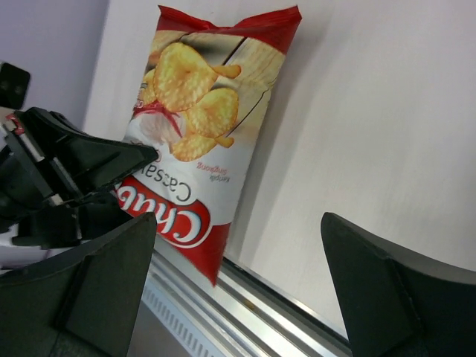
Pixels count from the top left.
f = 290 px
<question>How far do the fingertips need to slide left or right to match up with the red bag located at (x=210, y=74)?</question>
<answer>2.4 cm to the left</answer>
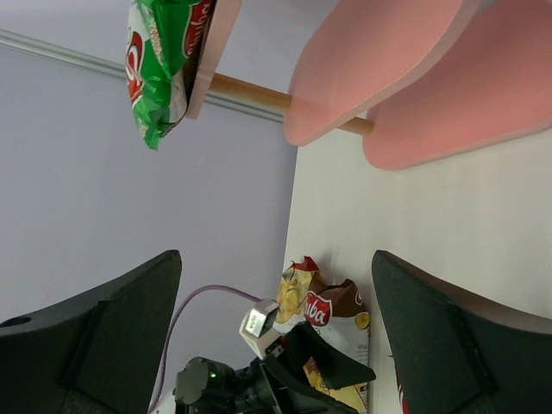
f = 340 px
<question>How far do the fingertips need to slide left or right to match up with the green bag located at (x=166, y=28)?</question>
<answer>8.8 cm to the left</answer>
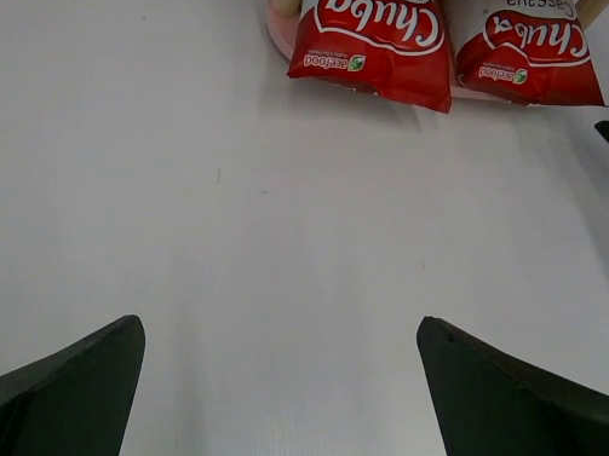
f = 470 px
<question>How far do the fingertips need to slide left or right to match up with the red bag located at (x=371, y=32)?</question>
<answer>7.5 cm to the right</answer>
